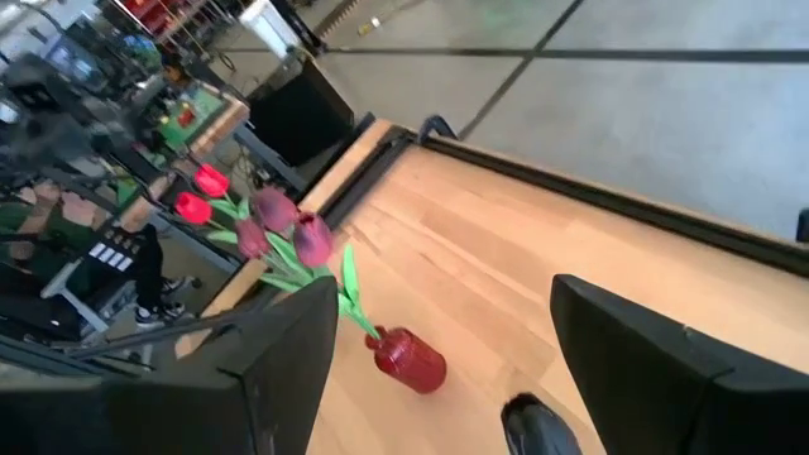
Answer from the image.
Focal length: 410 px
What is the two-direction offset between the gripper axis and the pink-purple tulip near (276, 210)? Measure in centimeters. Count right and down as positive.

(-13.1, 6.7)

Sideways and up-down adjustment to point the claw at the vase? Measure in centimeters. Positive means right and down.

(-0.1, 27.2)

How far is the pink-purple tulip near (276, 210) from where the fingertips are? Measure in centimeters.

30.6

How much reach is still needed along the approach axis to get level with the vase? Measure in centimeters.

30.4

